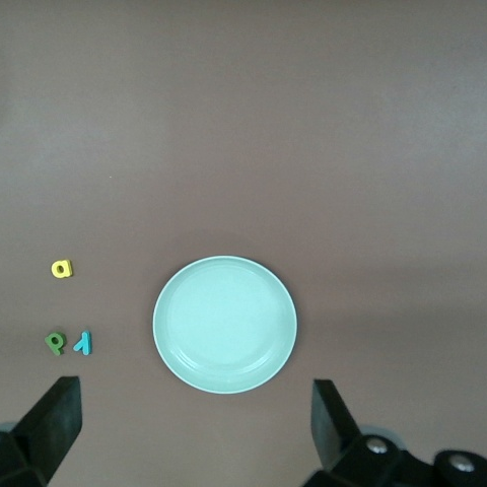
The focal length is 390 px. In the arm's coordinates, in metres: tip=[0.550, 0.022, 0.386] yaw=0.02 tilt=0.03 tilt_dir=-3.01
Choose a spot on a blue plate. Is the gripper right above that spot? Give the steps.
Blue plate: at (224, 315)
Spot straight below the gripper: (224, 256)
Error right in the image ~ -0.001 m
Error up in the image ~ -0.086 m
Image right, in the arm's axes = (cos(yaw), sin(yaw)) = (cos(0.02), sin(0.02)) = (1.000, 0.020)
Image up, in the arm's axes = (-sin(yaw), cos(yaw)) = (-0.020, 1.000)
Move = error right * image right + error up * image up = -0.001 * (1.000, 0.020) + (-0.086) * (-0.020, 1.000) = (0.001, -0.086) m
Target = tip + move = (0.550, 0.022) + (0.001, -0.086) = (0.551, -0.064) m
Length of the move = sqrt(0.001**2 + (-0.086)**2) = 0.086 m
Lined up (within 0.02 m)? 0.086 >= 0.02, so no
